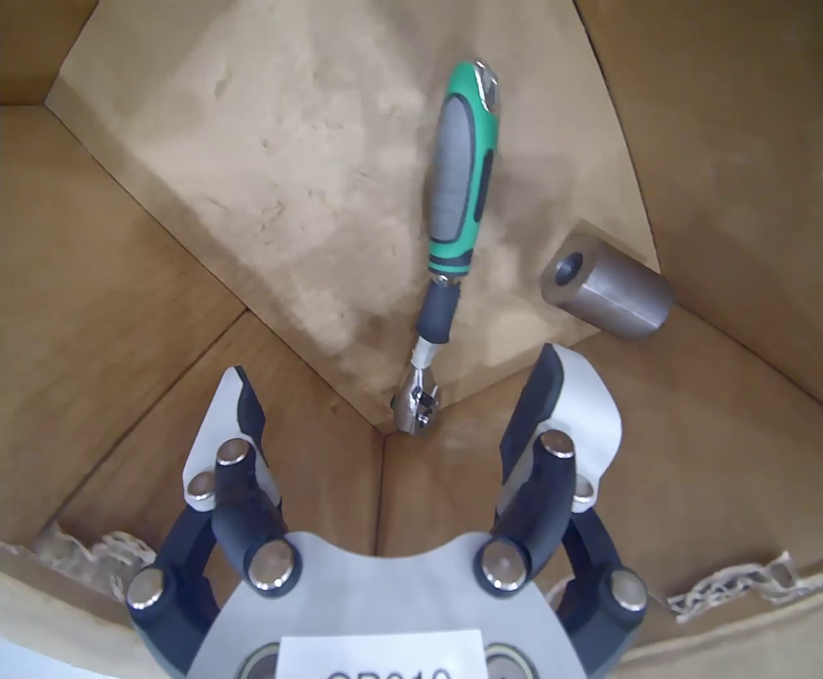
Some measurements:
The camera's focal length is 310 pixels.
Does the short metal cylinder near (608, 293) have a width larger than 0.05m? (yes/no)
no
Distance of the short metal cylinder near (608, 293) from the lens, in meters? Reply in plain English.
The estimated depth of the short metal cylinder near (608, 293) from the camera is 0.148m.
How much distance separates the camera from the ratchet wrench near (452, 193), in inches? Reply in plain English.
The distance between the lens and the ratchet wrench near (452, 193) is 5.4in.
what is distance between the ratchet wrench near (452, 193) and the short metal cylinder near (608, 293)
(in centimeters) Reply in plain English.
The distance of the ratchet wrench near (452, 193) from the short metal cylinder near (608, 293) is about 9.1cm.
